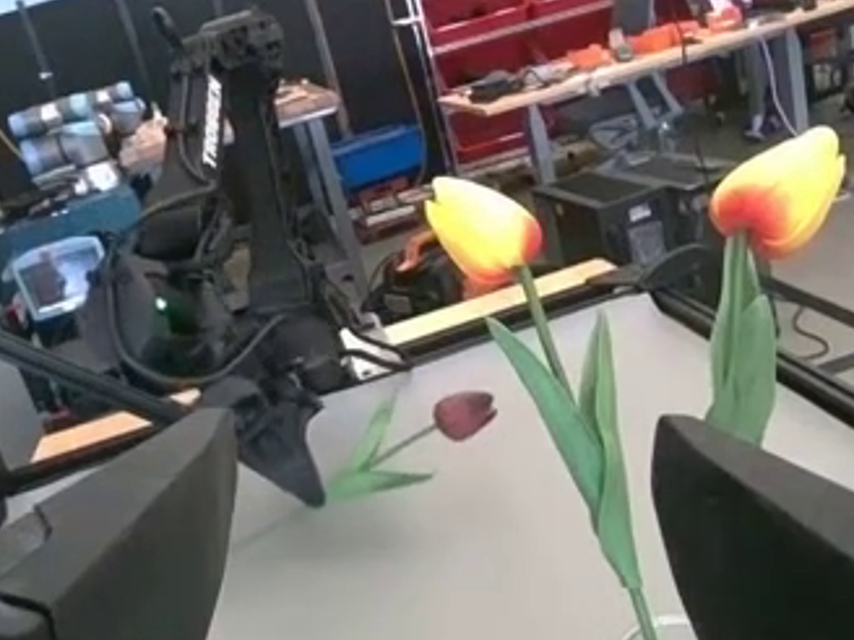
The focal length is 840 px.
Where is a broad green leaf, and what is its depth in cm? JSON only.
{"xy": [373, 480], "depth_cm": 73.0}
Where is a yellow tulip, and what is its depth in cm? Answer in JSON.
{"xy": [771, 201], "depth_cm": 26.1}
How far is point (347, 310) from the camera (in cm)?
86.9
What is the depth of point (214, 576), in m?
0.095
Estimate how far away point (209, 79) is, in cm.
74.3
